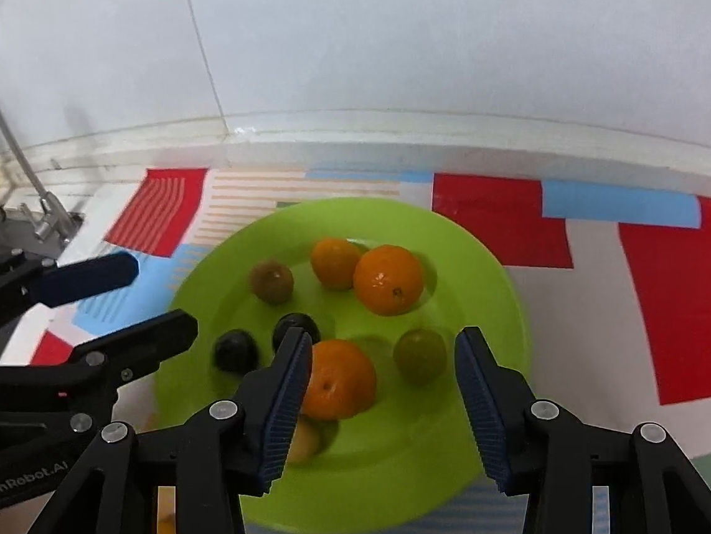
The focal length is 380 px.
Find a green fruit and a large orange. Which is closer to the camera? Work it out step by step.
Green fruit: pixel (420, 351), depth ≈ 18.4 cm
Large orange: pixel (334, 256), depth ≈ 22.7 cm
Comparison: 18.4 < 22.7
Answer: green fruit
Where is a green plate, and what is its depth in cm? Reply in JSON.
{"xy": [396, 461], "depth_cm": 15.8}
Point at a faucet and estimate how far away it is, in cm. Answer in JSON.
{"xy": [57, 219], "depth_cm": 31.1}
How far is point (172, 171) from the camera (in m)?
0.334
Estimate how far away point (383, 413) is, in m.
0.181
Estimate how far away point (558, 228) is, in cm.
26.5
